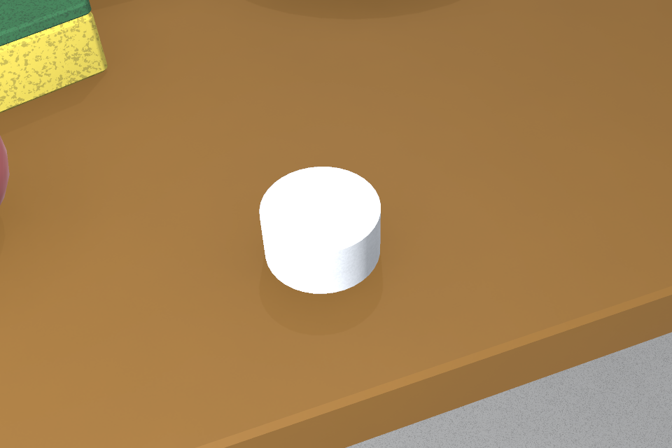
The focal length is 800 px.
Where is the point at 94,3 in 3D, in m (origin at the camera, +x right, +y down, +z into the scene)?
(-0.124, -0.113, 0.411)

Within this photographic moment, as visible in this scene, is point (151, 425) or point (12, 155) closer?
point (151, 425)

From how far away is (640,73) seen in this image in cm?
35.6

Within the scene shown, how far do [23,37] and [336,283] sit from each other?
175mm

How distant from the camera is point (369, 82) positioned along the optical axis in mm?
357

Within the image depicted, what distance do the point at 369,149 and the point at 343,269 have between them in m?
0.075

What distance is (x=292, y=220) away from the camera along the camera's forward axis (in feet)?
0.888

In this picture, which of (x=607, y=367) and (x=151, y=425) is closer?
(x=151, y=425)

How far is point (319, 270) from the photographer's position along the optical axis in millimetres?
267

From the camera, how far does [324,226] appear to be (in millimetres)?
268

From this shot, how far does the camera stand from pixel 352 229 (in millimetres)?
267

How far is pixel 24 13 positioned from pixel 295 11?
0.421ft

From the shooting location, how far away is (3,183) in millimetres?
286

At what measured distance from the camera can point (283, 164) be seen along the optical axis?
322mm

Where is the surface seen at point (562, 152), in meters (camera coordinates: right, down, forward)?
(0.091, -0.029, 0.322)

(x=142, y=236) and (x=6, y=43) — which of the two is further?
(x=6, y=43)

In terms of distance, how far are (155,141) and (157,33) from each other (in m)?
0.082
